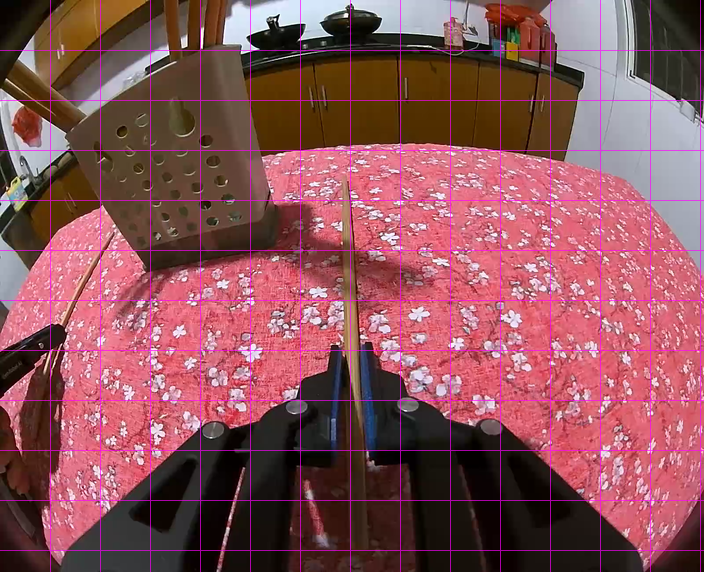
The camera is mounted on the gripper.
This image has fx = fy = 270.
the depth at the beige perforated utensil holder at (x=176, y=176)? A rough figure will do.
About 136 millimeters
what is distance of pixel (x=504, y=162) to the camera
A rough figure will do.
About 275 millimeters
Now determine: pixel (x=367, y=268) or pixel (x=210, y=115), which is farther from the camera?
Pixel (x=367, y=268)
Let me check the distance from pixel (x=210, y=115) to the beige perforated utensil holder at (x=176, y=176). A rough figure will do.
About 48 millimeters
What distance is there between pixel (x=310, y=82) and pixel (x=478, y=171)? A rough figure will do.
About 1114 millimeters
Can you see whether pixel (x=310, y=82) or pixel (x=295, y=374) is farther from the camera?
Pixel (x=310, y=82)
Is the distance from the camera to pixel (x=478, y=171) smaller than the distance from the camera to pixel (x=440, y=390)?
No
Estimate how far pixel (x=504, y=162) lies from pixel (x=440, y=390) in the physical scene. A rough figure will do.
About 298 millimeters
